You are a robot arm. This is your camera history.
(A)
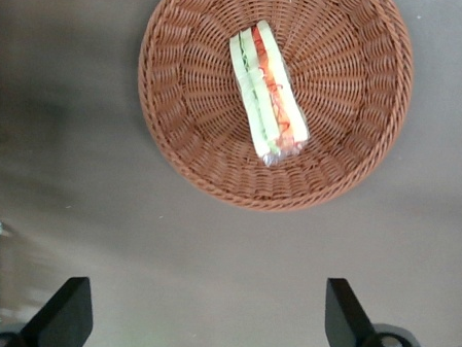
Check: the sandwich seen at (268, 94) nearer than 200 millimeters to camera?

no

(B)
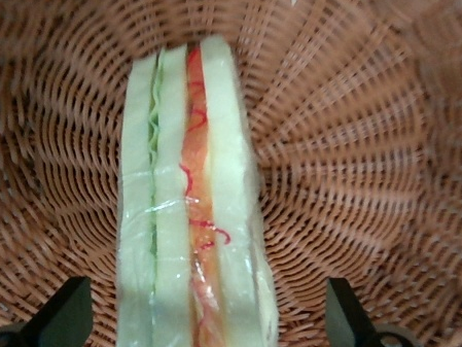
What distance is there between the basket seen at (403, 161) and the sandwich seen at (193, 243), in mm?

123

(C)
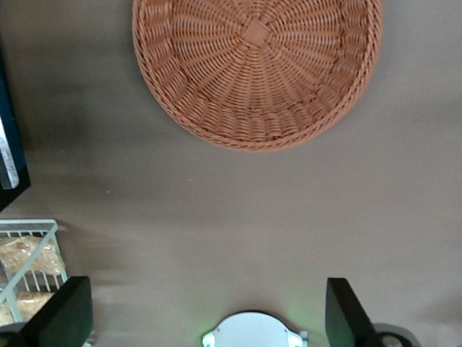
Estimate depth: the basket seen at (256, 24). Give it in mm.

499

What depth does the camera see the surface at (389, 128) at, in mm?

564

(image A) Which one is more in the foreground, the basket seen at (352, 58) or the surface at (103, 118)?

basket seen at (352, 58)

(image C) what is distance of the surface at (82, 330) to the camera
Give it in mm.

146

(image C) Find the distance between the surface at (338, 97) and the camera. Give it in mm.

499

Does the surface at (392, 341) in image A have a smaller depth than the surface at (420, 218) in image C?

yes

